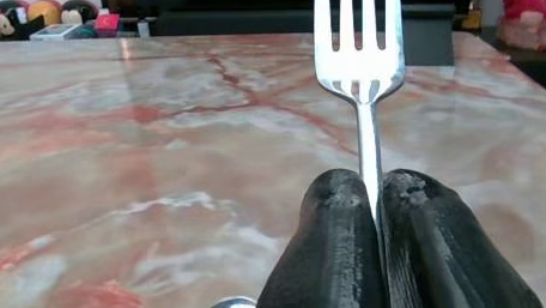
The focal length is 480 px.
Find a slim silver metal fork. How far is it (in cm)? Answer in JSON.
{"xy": [372, 70], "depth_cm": 12.7}
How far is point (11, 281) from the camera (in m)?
0.239
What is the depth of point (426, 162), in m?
0.339
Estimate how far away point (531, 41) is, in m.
1.240
